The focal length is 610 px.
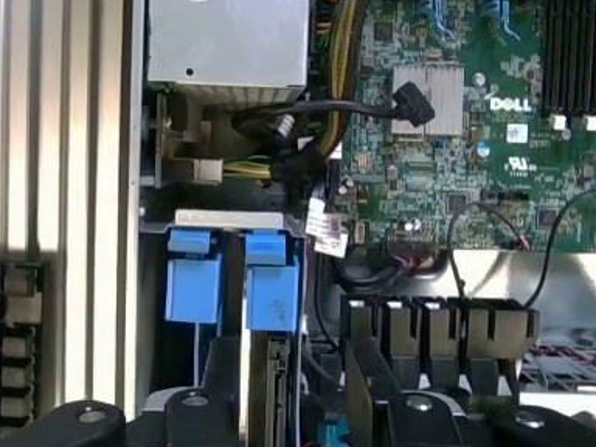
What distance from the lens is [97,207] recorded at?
399mm

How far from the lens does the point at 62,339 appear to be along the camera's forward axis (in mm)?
404

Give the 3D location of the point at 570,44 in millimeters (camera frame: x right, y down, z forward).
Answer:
(172, -114, 393)

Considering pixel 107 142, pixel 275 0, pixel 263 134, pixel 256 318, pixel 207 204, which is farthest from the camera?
pixel 107 142

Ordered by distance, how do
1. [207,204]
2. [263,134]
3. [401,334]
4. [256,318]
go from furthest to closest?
[263,134] → [401,334] → [207,204] → [256,318]

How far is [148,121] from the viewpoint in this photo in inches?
9.91

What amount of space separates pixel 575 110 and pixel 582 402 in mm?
173

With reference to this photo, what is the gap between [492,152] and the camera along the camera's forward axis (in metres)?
0.400

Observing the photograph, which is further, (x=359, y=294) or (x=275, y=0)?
(x=359, y=294)

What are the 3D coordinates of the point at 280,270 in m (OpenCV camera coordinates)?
(-0.008, 0.019, 0.255)

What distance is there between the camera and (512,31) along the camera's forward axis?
39.1cm

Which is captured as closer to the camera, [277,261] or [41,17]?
[277,261]

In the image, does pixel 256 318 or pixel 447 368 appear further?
pixel 447 368

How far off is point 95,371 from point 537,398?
27.1 centimetres

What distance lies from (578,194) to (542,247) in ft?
0.132

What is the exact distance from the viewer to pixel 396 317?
1.075 ft

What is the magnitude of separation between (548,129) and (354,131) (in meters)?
0.125

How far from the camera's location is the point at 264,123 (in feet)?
1.262

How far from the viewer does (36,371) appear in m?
0.389

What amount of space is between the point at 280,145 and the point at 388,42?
9.6 cm

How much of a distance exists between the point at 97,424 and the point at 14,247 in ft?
1.130

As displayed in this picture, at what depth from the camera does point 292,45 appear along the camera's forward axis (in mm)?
236

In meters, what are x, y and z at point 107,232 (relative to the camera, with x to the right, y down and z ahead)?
(-0.127, 0.006, 0.400)
